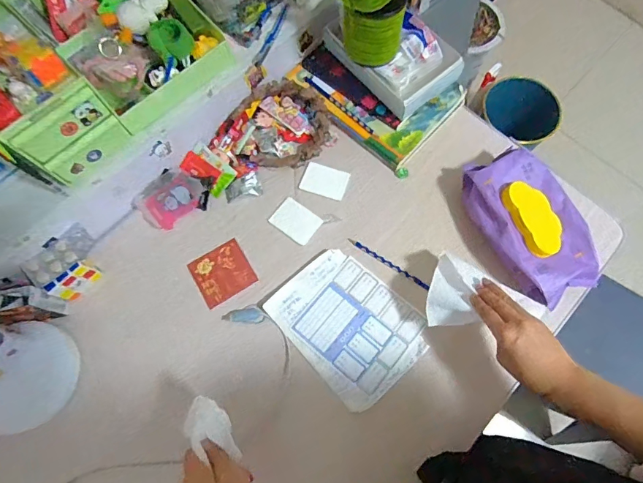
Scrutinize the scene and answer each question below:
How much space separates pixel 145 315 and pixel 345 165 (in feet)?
1.24

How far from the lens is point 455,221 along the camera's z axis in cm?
63.3

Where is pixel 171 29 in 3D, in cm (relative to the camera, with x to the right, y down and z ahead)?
(-18.8, -26.9, 53.7)

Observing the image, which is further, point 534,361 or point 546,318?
point 546,318

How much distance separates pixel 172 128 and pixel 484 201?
466mm

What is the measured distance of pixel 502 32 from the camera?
3.836 feet

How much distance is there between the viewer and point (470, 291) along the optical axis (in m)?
0.53

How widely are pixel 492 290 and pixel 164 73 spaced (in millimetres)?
517

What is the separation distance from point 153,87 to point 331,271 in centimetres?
35.1

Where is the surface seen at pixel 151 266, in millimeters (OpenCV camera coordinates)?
(-252, 37, 644)

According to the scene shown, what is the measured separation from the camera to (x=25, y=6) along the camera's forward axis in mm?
530

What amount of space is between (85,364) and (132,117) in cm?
34.7

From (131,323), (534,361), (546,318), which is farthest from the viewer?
(131,323)

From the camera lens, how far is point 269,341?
1.951ft

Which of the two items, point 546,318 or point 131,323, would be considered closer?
point 546,318

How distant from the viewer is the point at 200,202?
2.172ft

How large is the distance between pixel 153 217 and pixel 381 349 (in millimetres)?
403

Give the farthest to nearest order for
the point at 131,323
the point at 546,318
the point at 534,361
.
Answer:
the point at 131,323 → the point at 546,318 → the point at 534,361

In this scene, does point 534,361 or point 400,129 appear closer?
point 534,361

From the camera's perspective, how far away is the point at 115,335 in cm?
62.3

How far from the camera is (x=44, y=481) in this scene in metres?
0.56

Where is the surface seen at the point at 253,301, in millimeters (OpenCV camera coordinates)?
(-97, 87, 617)

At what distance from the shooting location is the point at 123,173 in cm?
61.5
